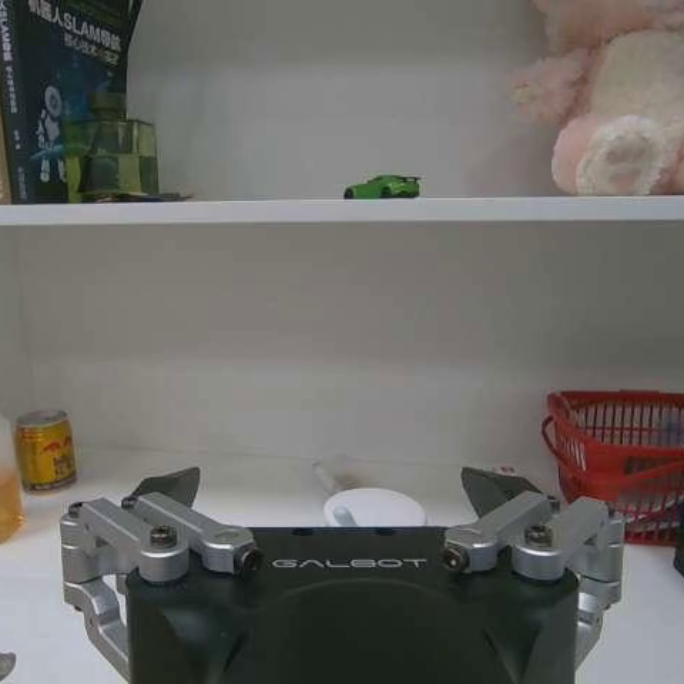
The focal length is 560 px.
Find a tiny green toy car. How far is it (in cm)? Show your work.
Position in the image: (381, 185)
Opposite edges: (348, 187), (419, 187)
Size in pixels = 419 - 348 = 71 px
Real size ≈ 7.3 cm
Depth = focal length · real size / size in pixels = 560 · 7.3 / 71 = 57.6 cm
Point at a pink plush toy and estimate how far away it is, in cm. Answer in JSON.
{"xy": [637, 81], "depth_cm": 50.4}
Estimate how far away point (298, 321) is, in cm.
74.6
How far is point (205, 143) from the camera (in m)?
0.709
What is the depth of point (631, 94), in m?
0.505
